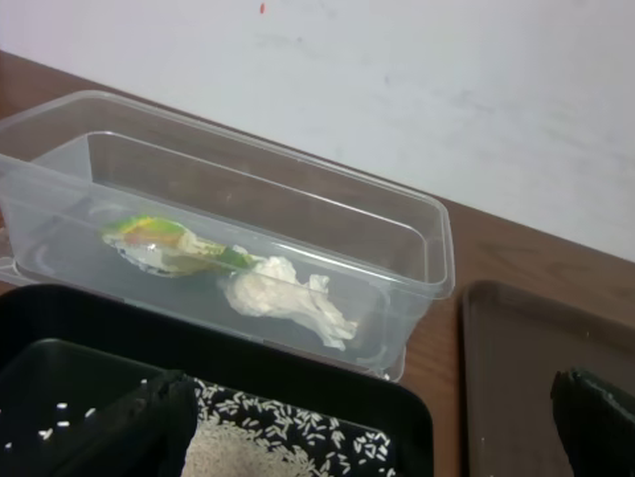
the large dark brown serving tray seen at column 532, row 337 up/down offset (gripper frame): down by 8.0 inches
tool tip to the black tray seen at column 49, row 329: 10.5 inches
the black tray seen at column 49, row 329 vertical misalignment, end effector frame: down by 3.8 inches
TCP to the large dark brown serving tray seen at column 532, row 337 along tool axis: 10.6 inches
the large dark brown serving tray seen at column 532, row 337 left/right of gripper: right
